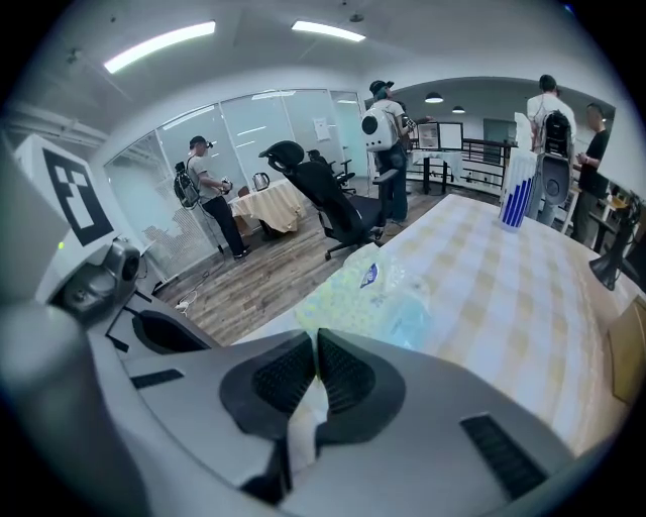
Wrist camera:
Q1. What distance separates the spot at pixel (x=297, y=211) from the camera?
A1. 1.94 meters

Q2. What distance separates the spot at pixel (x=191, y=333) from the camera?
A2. 0.10 meters

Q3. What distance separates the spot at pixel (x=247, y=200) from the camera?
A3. 1.57 meters

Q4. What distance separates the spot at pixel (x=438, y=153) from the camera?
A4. 1.66 meters

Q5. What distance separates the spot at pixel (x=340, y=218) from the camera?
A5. 0.98 meters

